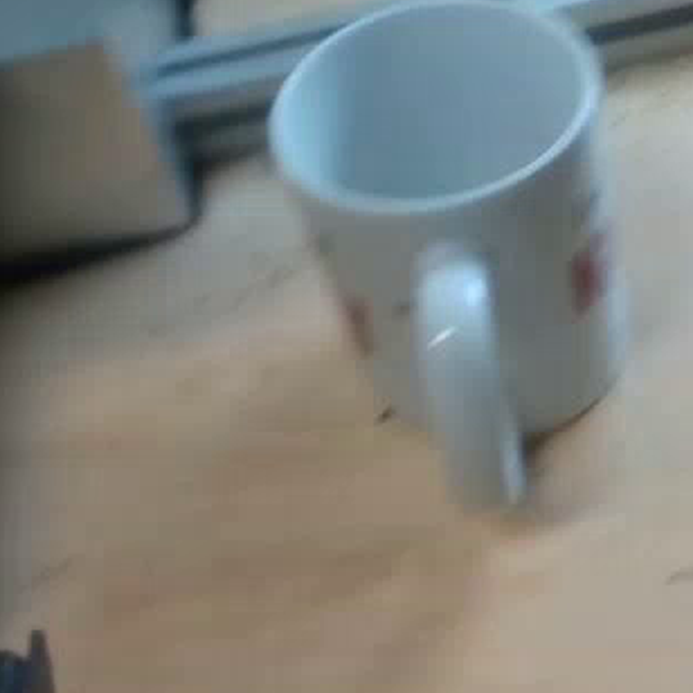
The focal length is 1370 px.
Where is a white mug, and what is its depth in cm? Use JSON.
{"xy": [460, 208], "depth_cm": 30.8}
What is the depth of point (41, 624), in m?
0.38
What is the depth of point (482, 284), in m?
0.31
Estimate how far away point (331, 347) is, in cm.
41.6
